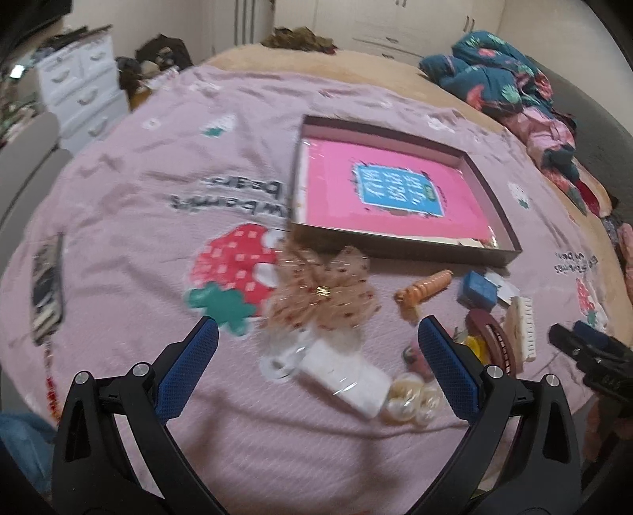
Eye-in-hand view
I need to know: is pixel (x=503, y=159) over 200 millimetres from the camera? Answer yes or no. Yes.
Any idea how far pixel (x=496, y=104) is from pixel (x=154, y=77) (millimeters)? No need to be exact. About 1921 millimetres.
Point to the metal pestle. Metal pestle not visible.
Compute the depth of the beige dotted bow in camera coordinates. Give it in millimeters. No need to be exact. About 182 millimetres.
